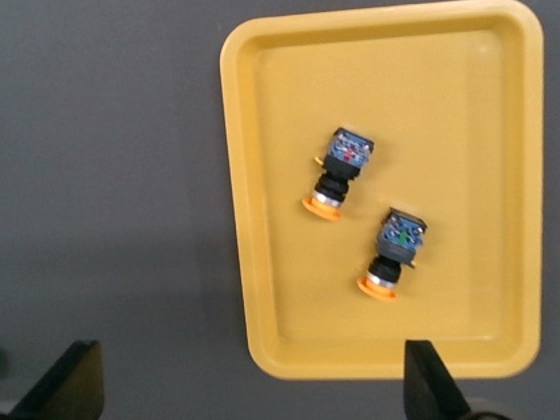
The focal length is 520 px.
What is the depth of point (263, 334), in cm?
49.3
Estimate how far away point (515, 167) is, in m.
0.445
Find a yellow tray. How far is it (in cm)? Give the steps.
Location: (474, 70)
Endpoints: (380, 8), (385, 379)
Size in pixels = √((385 − 380)² + (379 − 8)²) = 371 px
Physical size ≈ 33.4 cm
Depth = focal length × physical size ÷ size in pixels = 520 × 33.4 ÷ 371 = 46.8 cm
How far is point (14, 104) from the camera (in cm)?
51.0
